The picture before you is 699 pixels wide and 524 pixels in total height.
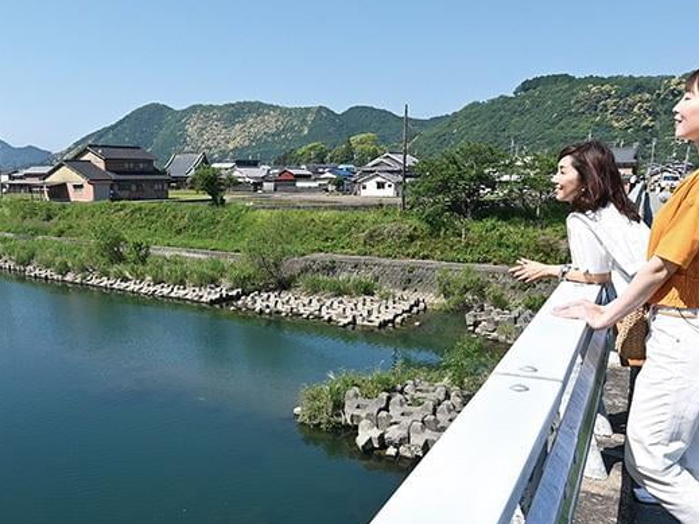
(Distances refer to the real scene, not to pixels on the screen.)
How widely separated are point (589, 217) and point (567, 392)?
994mm

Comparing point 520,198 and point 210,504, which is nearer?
point 210,504

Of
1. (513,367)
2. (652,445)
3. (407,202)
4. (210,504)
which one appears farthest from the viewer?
(407,202)

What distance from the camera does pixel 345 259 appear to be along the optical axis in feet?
66.3

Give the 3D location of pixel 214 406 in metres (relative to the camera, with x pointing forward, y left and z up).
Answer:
(10.57, 2.20, -2.35)

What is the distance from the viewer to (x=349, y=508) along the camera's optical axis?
749cm

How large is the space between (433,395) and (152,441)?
405 cm

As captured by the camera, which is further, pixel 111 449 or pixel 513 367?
pixel 111 449

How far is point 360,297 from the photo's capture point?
59.1 feet

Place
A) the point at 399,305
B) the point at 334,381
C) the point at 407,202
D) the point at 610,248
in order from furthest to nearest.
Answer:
1. the point at 407,202
2. the point at 399,305
3. the point at 334,381
4. the point at 610,248

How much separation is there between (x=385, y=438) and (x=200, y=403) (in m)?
3.40

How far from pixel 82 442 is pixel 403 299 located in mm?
10552

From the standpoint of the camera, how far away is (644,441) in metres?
1.86

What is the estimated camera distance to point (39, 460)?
8.20m

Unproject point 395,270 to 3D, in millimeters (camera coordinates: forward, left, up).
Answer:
(19474, -1173, -281)

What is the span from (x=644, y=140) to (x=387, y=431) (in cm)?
7352

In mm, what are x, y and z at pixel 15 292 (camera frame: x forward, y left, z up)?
(19774, 10569, -938)

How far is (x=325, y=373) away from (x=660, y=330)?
1089cm

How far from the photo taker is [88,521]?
6.82 m

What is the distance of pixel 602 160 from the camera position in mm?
2633

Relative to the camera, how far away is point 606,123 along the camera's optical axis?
276 ft

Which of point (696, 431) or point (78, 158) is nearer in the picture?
point (696, 431)

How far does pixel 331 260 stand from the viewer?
20.2 meters
